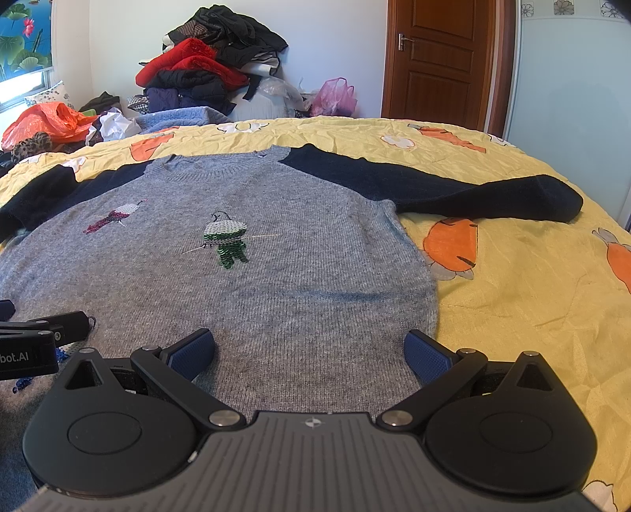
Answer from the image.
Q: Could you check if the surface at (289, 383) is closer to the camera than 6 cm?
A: nope
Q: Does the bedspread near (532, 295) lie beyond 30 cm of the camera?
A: nope
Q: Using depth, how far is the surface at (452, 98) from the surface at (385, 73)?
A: 58.5 cm
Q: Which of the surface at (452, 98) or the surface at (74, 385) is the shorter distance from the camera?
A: the surface at (74, 385)
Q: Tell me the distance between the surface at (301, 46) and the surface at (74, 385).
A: 238.5 cm
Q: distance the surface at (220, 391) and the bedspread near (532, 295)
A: 20.9 cm
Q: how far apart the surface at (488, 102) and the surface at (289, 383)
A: 266.3 cm
